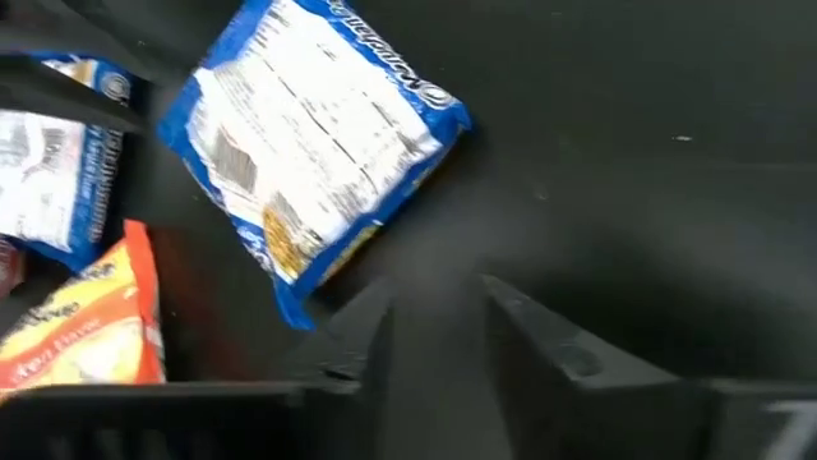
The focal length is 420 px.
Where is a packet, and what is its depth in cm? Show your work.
Pixel: (308, 128)
Opposite edges: (233, 222), (378, 37)
Size in pixels = √((378 − 233)² + (222 − 37)²) = 235 px
Physical size ≈ 10.4 cm
Distance = focal length × physical size / size in pixels = 420 × 10.4 / 235 = 18.6 cm
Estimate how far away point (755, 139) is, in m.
0.127
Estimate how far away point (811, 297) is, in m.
0.118
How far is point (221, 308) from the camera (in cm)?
22.4
